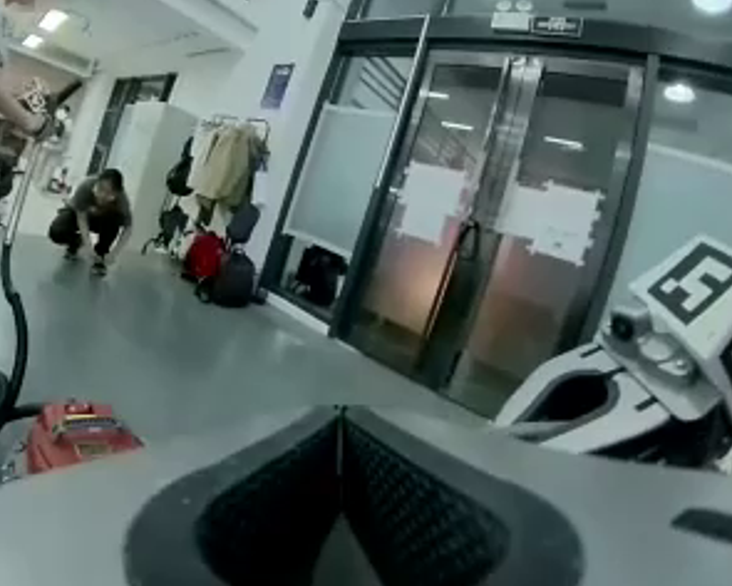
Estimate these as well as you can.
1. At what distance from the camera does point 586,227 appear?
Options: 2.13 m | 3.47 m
2.13 m
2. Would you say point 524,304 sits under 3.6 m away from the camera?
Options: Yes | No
Yes
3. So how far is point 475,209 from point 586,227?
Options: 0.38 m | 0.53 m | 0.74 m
0.74 m
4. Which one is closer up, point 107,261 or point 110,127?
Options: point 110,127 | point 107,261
point 107,261
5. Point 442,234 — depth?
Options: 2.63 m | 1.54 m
2.63 m
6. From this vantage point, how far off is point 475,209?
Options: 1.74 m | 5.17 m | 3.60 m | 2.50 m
2.50 m
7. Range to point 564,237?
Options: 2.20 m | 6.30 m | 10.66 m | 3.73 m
2.20 m
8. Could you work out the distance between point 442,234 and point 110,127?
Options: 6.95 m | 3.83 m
6.95 m
